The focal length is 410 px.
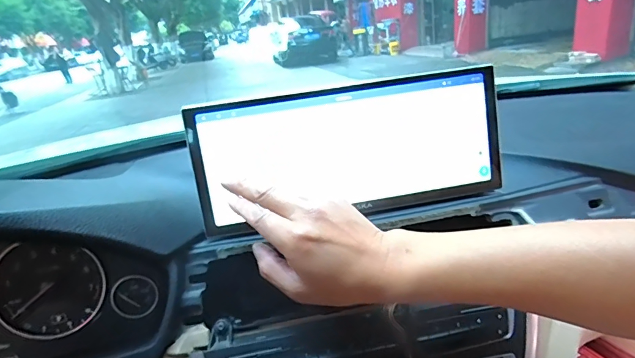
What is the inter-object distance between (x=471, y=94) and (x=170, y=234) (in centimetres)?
33.8

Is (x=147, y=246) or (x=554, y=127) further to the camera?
(x=554, y=127)

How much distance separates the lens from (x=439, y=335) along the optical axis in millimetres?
387

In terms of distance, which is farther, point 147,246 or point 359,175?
point 359,175

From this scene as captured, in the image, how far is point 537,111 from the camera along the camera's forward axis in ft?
1.952

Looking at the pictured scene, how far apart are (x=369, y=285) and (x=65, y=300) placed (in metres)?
0.309

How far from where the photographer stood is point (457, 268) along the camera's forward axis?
31.4 centimetres

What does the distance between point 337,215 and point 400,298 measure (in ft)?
0.277

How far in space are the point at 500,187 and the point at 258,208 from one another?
0.269 m

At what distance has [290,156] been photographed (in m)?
0.425

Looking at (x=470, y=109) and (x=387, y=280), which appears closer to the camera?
(x=387, y=280)

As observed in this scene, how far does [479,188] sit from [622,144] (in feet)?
0.729

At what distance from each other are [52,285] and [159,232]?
12.8 cm

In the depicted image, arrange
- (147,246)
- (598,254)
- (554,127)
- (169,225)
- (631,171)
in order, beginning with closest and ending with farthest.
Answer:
(598,254) → (147,246) → (169,225) → (631,171) → (554,127)

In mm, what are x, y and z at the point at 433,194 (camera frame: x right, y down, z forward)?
(125, 17, 438)

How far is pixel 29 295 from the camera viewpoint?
0.407m

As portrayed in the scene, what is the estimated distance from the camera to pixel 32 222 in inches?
11.88

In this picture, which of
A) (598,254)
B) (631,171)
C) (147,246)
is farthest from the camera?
(631,171)

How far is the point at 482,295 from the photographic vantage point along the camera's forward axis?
0.307 m

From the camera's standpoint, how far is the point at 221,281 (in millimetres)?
500

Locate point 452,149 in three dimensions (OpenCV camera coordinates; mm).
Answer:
(147, -32, 443)

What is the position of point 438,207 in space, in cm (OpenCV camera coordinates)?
(12.9, 3.0, 43.3)

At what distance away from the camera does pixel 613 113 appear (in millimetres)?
597
